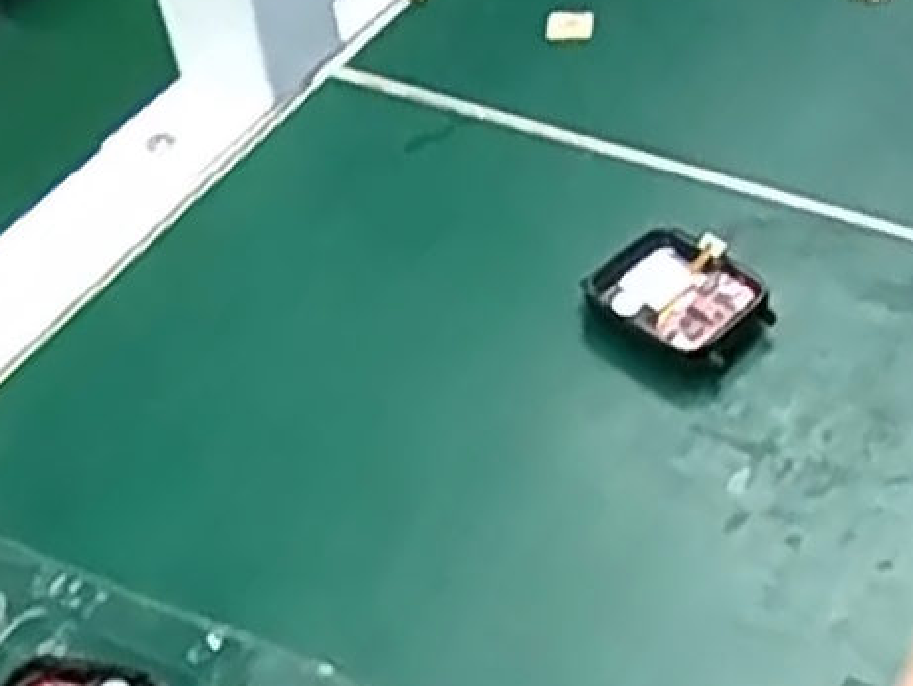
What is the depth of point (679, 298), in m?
0.398
